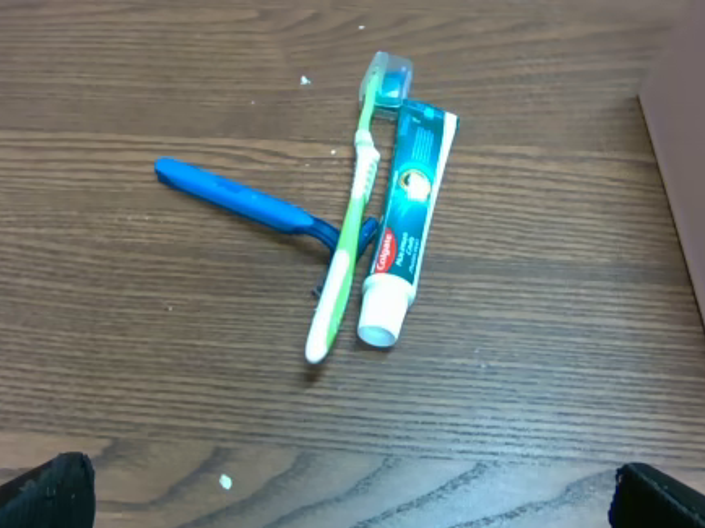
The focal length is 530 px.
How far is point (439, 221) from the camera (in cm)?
24.8
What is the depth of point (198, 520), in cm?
17.8
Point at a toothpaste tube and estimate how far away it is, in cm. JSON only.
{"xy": [426, 132], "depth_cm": 25.8}
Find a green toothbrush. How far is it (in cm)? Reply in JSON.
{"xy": [390, 72], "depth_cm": 29.2}
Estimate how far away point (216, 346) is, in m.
0.213
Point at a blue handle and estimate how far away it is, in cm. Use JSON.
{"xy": [205, 186], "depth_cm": 24.2}
